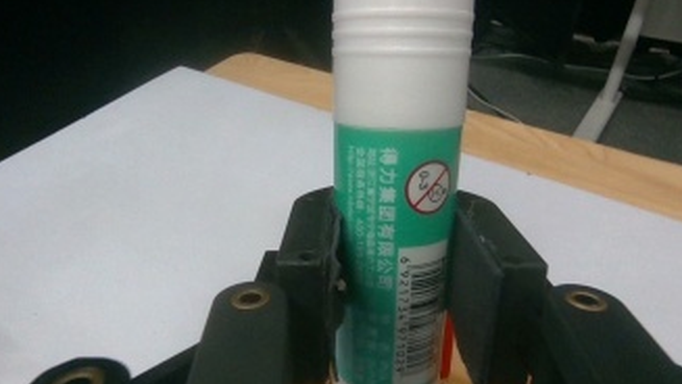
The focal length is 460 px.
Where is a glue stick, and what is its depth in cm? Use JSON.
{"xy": [403, 11], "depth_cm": 7.5}
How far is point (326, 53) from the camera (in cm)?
146.9
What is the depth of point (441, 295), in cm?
9.4
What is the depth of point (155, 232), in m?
0.32
